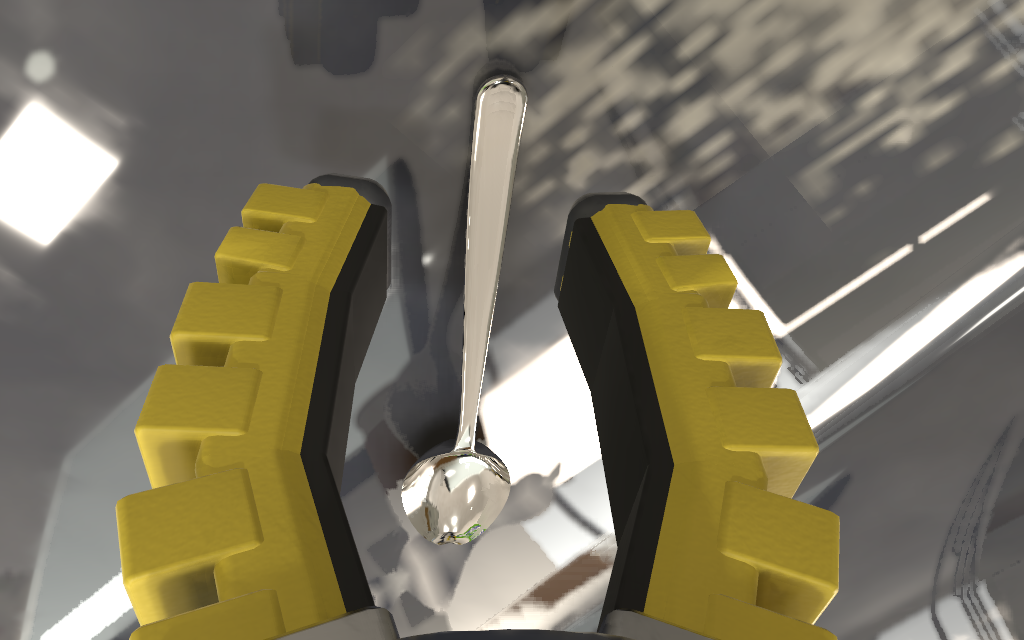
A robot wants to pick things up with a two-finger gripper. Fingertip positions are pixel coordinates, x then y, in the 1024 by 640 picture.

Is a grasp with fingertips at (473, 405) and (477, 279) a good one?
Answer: No

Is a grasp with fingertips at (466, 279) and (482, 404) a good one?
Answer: No

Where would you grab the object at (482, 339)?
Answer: [[405, 390], [525, 387]]

